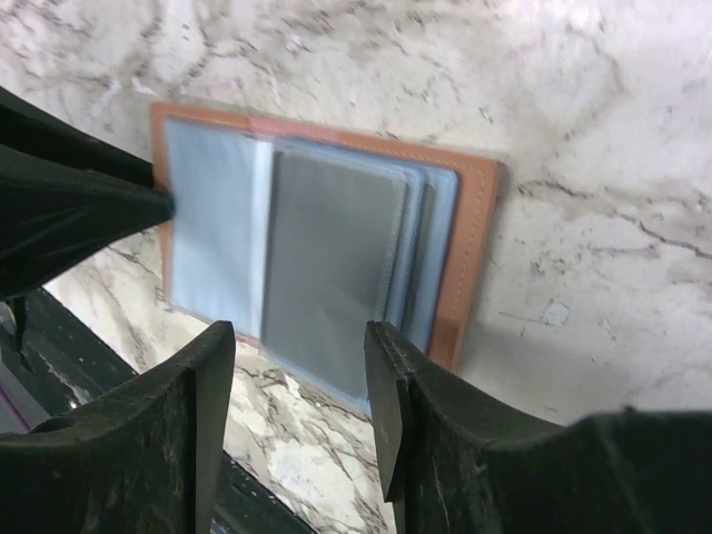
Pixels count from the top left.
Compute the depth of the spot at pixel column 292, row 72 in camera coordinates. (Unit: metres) 0.180 metres.
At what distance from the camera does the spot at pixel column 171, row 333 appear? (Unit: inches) 10.6 inches.
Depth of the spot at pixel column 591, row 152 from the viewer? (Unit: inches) 5.3 inches.
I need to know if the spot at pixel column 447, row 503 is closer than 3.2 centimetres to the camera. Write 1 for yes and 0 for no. 0
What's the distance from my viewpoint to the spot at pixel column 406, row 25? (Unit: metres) 0.152 metres.
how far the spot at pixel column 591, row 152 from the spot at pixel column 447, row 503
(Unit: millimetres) 108 millimetres.
